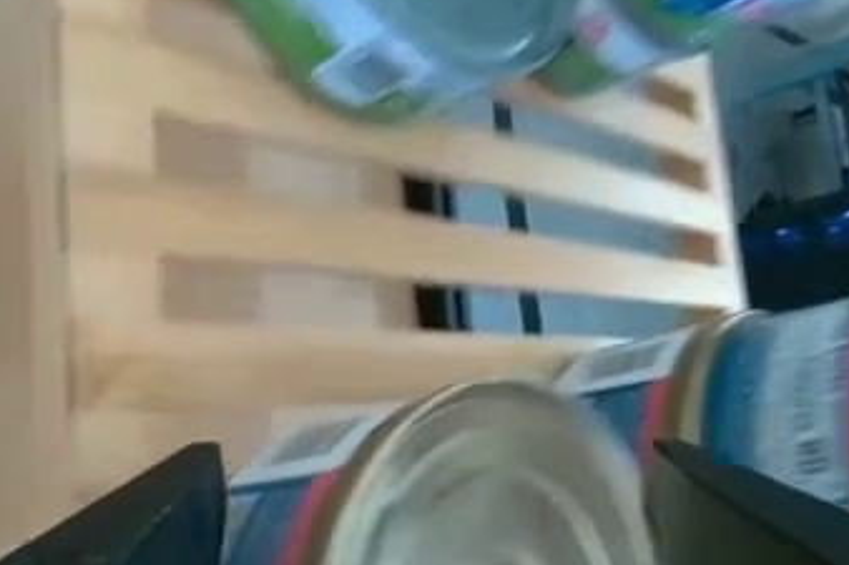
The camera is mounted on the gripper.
Is 20 cm more than the distance from the fingertips to the green-label tuna tin seen at <405, 1>?
A) Yes
B) No
=> A
